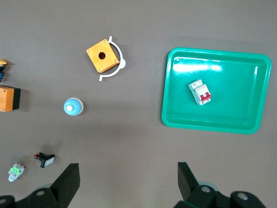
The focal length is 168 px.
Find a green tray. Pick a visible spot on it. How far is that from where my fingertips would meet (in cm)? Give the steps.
Where the fingertips would meet: at (128, 165), depth ≈ 16.4 cm
Green tray: at (173, 117), depth ≈ 59.0 cm
Forward = object depth - fingertip depth = 59.0 - 16.4 = 42.6 cm
Right of the fingertips ≈ 13.0 cm
Down from the fingertips ≈ -1.6 cm
Distance = sqrt(forward^2 + right^2 + down^2) = sqrt(42.6^2 + 13.0^2 + (-1.6)^2) = 44.6 cm
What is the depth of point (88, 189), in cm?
64.5
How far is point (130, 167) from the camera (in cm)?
62.5
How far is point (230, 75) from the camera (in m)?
0.561
